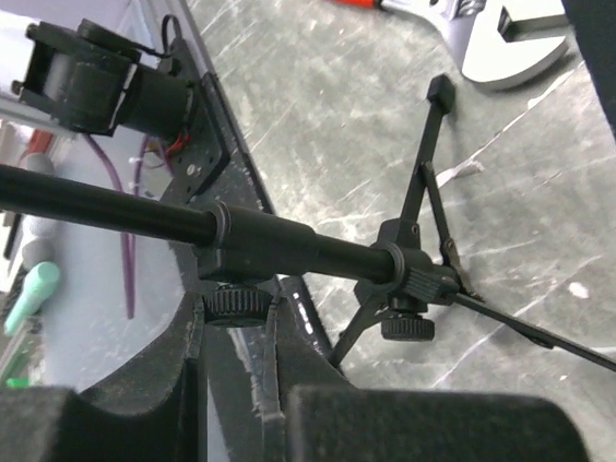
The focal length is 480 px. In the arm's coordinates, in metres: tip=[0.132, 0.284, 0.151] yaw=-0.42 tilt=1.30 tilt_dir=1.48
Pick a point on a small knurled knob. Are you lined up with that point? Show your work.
Small knurled knob: at (237, 303)
Where the gripper would land if lowered straight down: (387, 324)
Offset right in the image ~ 0.013 m (as if seen from straight overhead; perspective puts the point's pixel left of the landing spot)
Offset up in the image ~ -0.002 m
Image right, in the arm's axes = (cos(yaw), sin(yaw)) = (cos(-0.42), sin(-0.42)) = (0.913, -0.408)
Image up, in the arm's axes = (-sin(yaw), cos(yaw)) = (0.408, 0.913)
Move = offset right * image right + offset up * image up = 0.013 * (0.913, -0.408) + (-0.002) * (0.408, 0.913) = (0.011, -0.007) m
Goal = tip + move = (0.132, 0.284) + (0.011, -0.007) = (0.143, 0.277) m
Distance to move = sqrt(0.011**2 + (-0.007)**2) = 0.013 m
Lined up (within 0.02 m)? 0.013 < 0.02, so yes
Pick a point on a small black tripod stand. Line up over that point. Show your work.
Small black tripod stand: at (427, 285)
Where the gripper would land if lowered straight down: (387, 324)
Offset right in the image ~ 0.020 m
Offset up in the image ~ 0.013 m
Image right, in the arm's axes = (cos(yaw), sin(yaw)) = (cos(-0.42), sin(-0.42)) = (0.913, -0.408)
Image up, in the arm's axes = (-sin(yaw), cos(yaw)) = (0.408, 0.913)
Move = offset right * image right + offset up * image up = 0.020 * (0.913, -0.408) + 0.013 * (0.408, 0.913) = (0.024, 0.004) m
Goal = tip + move = (0.132, 0.284) + (0.024, 0.004) = (0.156, 0.288) m
Distance to move = sqrt(0.024**2 + 0.004**2) = 0.024 m
Lined up to begin with (within 0.02 m)? 0.024 >= 0.02, so no
